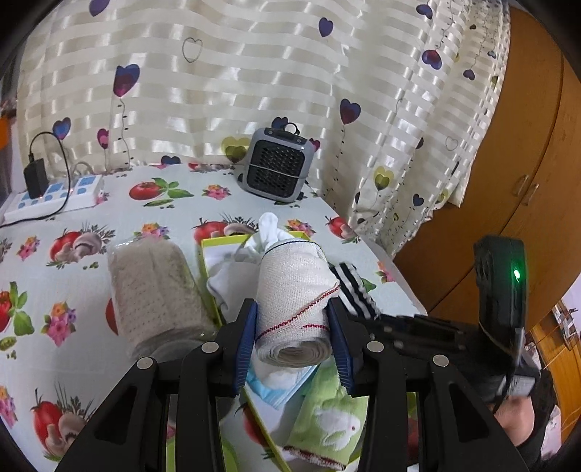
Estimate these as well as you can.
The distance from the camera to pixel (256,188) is 421 mm.
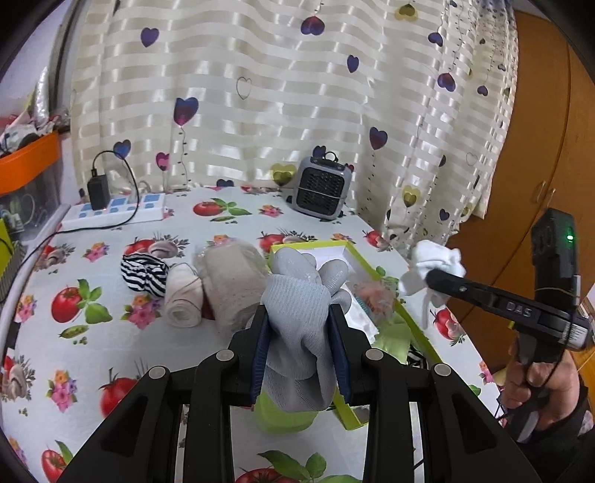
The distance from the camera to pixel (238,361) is 75 mm.
